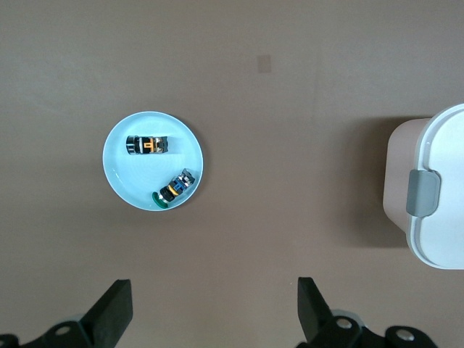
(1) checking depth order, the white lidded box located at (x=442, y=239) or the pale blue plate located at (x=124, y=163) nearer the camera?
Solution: The white lidded box.
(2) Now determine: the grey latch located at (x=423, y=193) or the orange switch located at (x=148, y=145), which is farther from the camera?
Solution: The orange switch.
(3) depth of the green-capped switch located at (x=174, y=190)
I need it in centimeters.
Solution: 50.5 centimeters.
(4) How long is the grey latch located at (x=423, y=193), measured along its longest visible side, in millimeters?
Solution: 67 millimeters.
